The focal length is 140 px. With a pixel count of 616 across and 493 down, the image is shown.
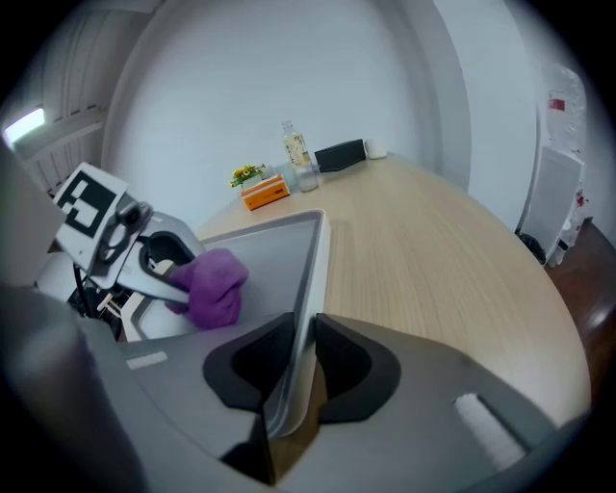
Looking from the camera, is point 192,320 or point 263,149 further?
point 263,149

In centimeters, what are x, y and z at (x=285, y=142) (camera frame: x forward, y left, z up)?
(36.2, 6.6, 28.9)

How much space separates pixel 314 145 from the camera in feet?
2.33

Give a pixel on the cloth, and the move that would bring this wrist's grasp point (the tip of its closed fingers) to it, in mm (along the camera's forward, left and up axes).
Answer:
(214, 284), offset (10, 79, 17)

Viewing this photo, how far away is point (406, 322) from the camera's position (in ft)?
0.30

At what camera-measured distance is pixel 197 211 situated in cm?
108.3

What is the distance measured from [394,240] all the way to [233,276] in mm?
187

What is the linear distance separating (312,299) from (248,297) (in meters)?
0.08

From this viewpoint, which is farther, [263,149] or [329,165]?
[263,149]

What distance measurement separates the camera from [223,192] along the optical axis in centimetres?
96.8

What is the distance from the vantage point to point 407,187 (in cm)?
26.1

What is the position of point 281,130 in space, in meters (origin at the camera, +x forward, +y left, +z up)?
(0.683, 0.151, 0.638)

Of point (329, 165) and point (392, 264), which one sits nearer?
point (392, 264)

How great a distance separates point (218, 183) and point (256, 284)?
1101 millimetres

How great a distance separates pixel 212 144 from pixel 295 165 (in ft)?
2.73

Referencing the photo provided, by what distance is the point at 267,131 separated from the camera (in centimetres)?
69.5

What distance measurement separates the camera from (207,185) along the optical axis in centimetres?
94.1

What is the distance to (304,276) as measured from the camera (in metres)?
0.14
